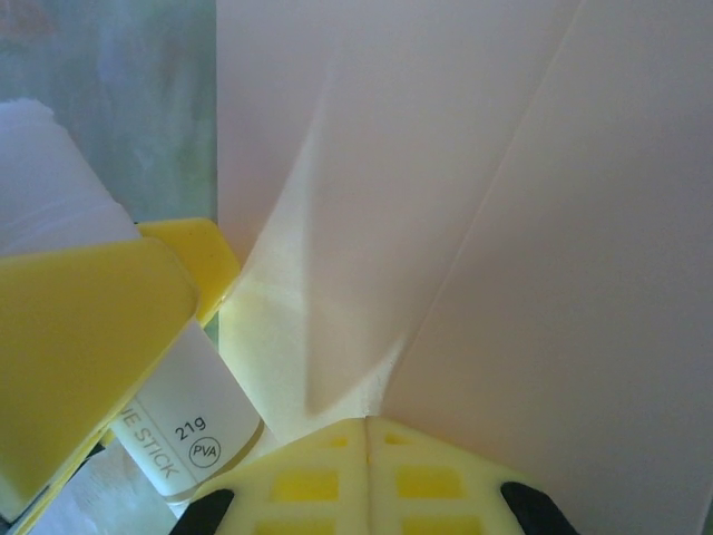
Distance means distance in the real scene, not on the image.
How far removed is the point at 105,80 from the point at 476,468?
155 millimetres

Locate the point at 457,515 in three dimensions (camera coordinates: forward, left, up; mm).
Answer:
(58, -13, -34)

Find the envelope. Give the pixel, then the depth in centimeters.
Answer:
[557, 223], 6.4 centimeters

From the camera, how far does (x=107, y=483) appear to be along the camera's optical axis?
0.625 feet

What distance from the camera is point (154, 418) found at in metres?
0.077

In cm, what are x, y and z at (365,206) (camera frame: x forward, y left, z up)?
(8.4, -0.1, 1.2)

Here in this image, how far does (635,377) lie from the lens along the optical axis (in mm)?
60

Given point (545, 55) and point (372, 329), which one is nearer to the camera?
point (545, 55)

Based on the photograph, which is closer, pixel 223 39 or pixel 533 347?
pixel 533 347

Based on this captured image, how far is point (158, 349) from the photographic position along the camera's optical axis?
67 mm

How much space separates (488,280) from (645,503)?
0.039 metres

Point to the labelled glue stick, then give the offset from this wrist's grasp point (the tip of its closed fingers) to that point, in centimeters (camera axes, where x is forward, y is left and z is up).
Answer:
(184, 407), offset (-1.4, 3.4, 1.1)

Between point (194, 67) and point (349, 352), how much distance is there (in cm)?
8.3

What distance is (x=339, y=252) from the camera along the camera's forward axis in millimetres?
89

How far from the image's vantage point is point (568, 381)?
0.214ft

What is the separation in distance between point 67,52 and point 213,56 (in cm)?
8.6

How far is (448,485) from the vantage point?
0.070m

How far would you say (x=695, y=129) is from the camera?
0.053 meters

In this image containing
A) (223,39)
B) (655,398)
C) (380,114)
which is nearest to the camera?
(655,398)
